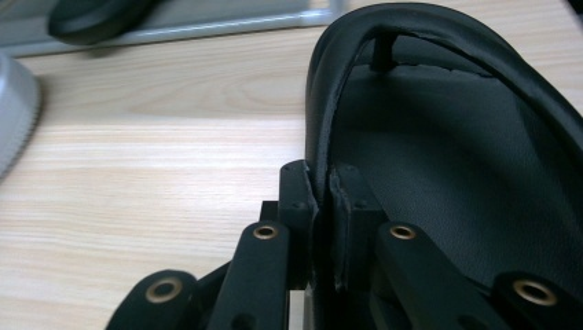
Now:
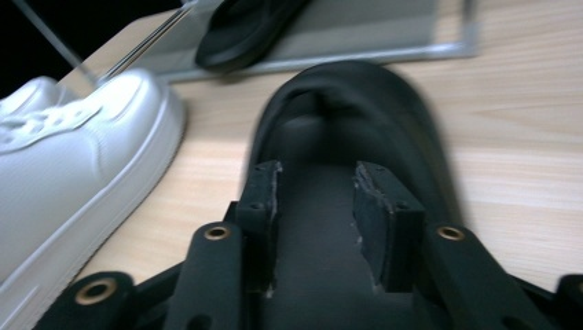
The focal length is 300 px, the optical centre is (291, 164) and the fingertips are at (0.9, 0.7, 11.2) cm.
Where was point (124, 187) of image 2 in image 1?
out of view
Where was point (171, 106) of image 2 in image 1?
[14, 83]
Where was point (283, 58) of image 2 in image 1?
[159, 26]
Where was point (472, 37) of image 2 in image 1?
[341, 4]
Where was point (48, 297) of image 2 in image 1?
out of view
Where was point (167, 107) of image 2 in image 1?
[7, 85]
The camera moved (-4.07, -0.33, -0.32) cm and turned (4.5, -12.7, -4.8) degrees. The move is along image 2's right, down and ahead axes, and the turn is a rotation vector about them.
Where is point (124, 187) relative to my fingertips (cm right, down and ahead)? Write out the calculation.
Same point in image 1: out of view, so can't triangulate
Depth ≈ 23.1 cm
Right of the camera = (x − centre x) × depth / focal length = (124 − 291) × 23.1 / 300 = -12.9 cm
Down from the camera = (y − centre y) × depth / focal length = (187 − 164) × 23.1 / 300 = 1.8 cm
Offset = (right, down, depth) − fingertips = (-12.9, 1.8, 23.1) − (0.9, 0.7, 11.2) = (-13.8, 1.1, 11.9) cm
Would closing now pinch that exact spot? no
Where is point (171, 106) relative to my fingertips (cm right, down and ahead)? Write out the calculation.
Same point in image 1: (14, 83)
Lens distortion: small
With the camera's turn undone = (14, 83) rotated by (-4.5, 12.7, 4.8) degrees = (126, 101)
Shift in x = 126 − 171 = -45 px
Pixels from centre = 126 − 291 = -165 px
Depth = (focal length × move right − pixels from centre × move ahead) / shift = (300 × (-4.07) − (-165) × (-0.32)) / (-45) = (-1221 − 52.8) / (-45) = -1273.8 / (-45) = 28.3 cm
Right of the camera = (x − centre x) × depth / focal length = (171 − 291) × 28.3 / 300 = -11.3 cm
Down from the camera = (y − centre y) × depth / focal length = (106 − 164) × 28.3 / 300 = -5.5 cm
Offset = (right, down, depth) − fingertips = (-11.3, -5.5, 28.3) − (0.9, 0.7, 11.2) = (-12.2, -6.2, 17.1) cm
Would closing now pinch that exact spot? no
